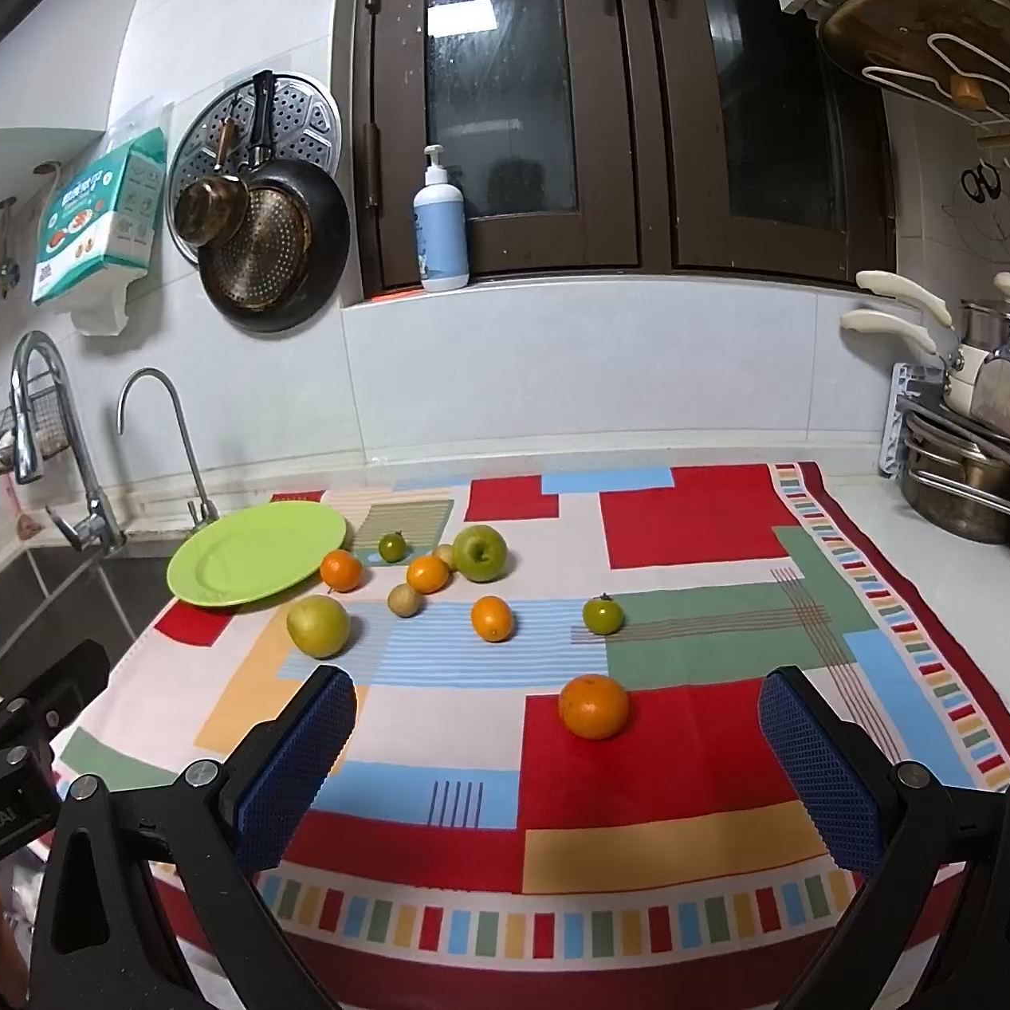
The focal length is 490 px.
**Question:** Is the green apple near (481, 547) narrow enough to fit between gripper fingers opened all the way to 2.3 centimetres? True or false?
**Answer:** false

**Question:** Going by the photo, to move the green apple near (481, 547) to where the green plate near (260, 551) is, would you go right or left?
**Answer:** left

